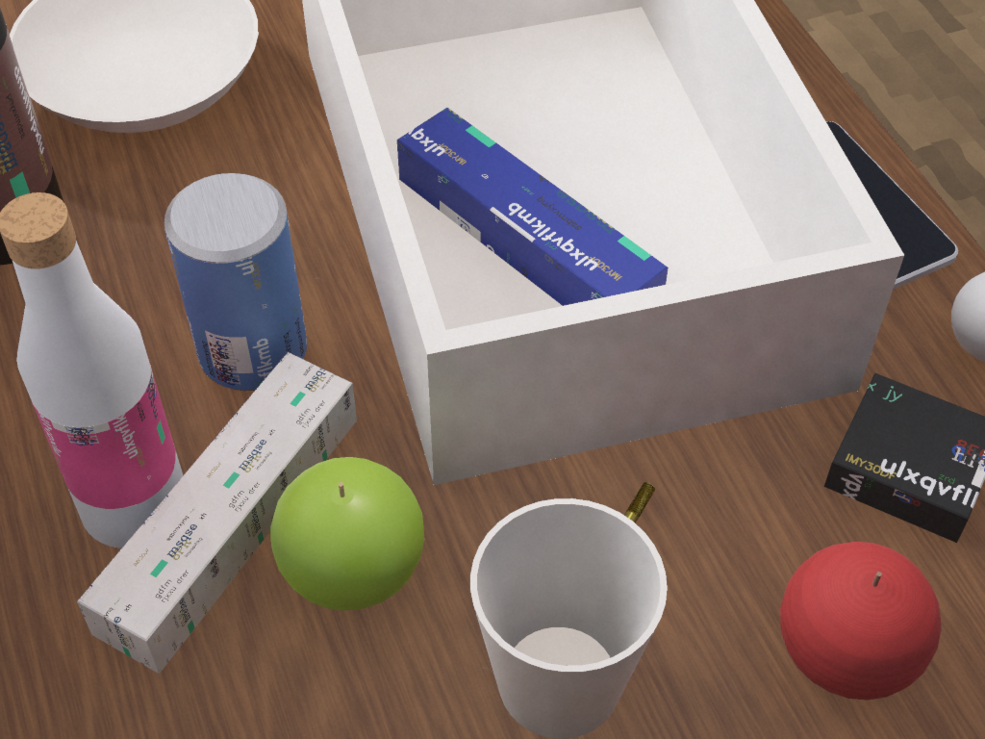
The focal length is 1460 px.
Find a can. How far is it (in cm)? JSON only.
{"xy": [237, 277], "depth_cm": 78.5}
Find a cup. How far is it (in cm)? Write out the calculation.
Pixel: (566, 611)
Endpoints: (543, 501), (607, 717)
Size in pixels = √((607 − 543)² + (717 − 501)²) = 225 px
Actual size ≈ 11.4 cm
Distance = focal length × actual size / size in pixels = 1460 × 11.4 / 225 = 74.0 cm
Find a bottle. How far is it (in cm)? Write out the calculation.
Pixel: (88, 376)
Endpoints: (27, 390), (142, 342)
Size in pixels = √((142 − 27)² + (390 − 342)²) = 125 px
Actual size ≈ 5.8 cm
Distance = focal length × actual size / size in pixels = 1460 × 5.8 / 125 = 67.7 cm
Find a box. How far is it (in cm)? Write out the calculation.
Pixel: (521, 214)
Endpoints: (499, 256), (551, 183)
Size in pixels = √((551 − 499)² + (256 − 183)²) = 90 px
Actual size ≈ 5.6 cm
Distance = focal length × actual size / size in pixels = 1460 × 5.6 / 90 = 90.8 cm
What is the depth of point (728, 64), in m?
0.933
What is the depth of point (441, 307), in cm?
90.5
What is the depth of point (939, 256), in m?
0.925
